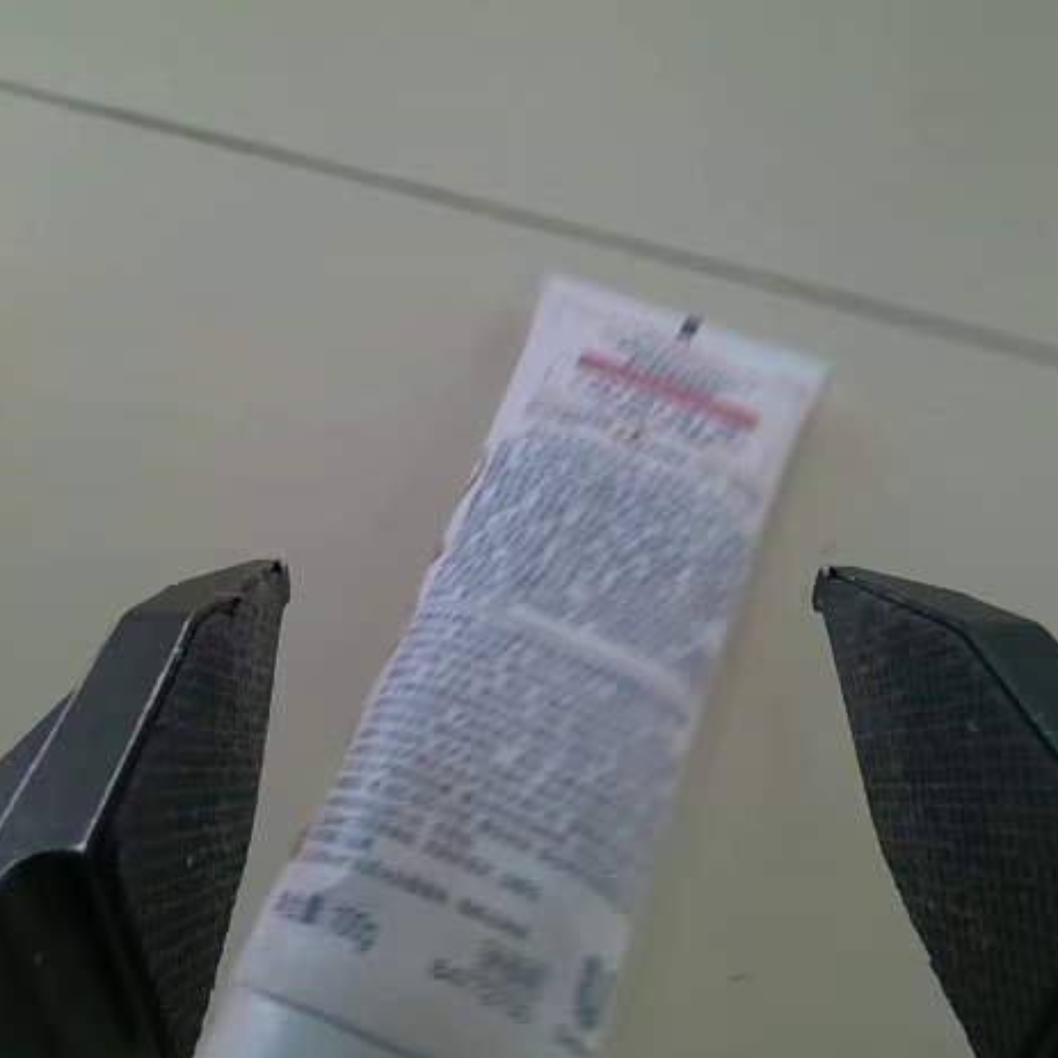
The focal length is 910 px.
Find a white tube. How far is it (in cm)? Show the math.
Pixel: (572, 707)
Edges: (381, 677), (669, 804)
Apparent size = √((669 - 381)² + (804 - 677)²) = 315 px
Actual size ≈ 4.6 cm
Depth = focal length · actual size / apparent size = 910 · 4.6 / 315 = 13.3 cm
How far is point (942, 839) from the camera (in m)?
0.07
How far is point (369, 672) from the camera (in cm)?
13.7
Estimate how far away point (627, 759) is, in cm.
13.1
